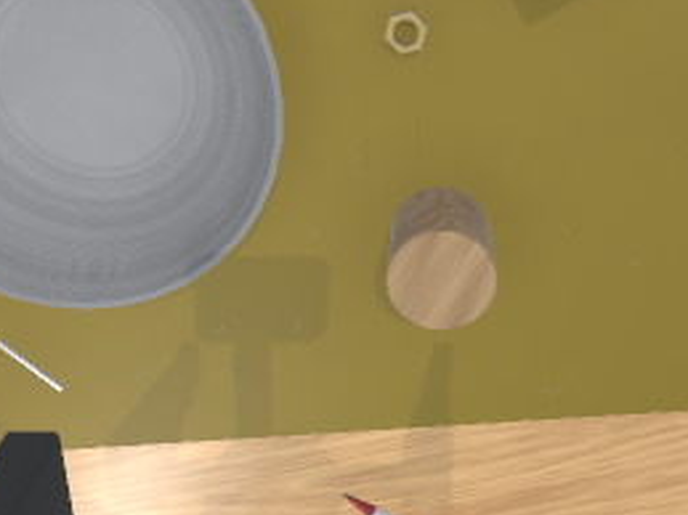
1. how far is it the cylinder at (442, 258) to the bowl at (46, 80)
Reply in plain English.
Close to 18.7 cm.
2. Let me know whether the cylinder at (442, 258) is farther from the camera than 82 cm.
no
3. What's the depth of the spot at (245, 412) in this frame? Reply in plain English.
Looks like 46.2 cm.
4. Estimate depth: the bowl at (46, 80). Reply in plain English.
Estimated at 39.3 cm.
